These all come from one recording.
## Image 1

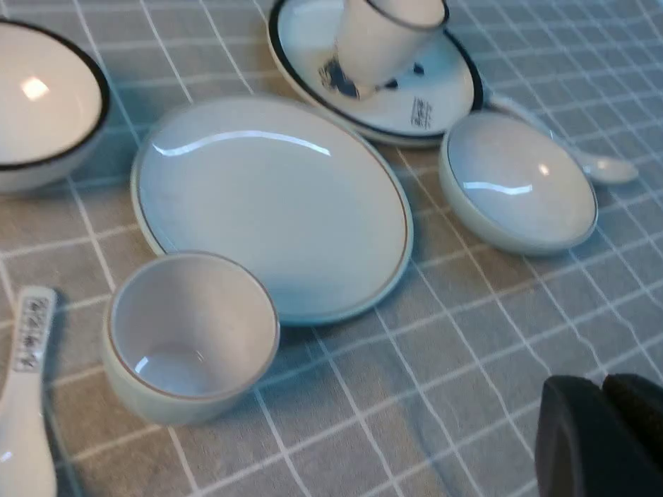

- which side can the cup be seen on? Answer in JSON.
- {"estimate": "left"}
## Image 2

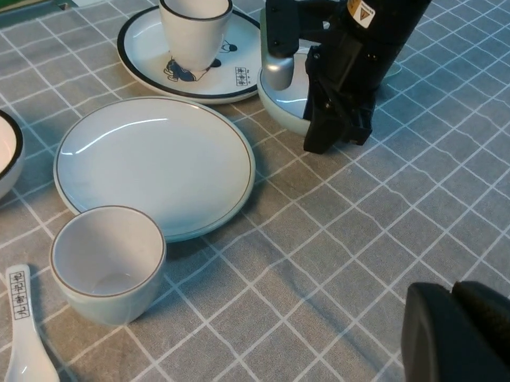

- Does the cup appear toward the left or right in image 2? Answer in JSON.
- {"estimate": "left"}
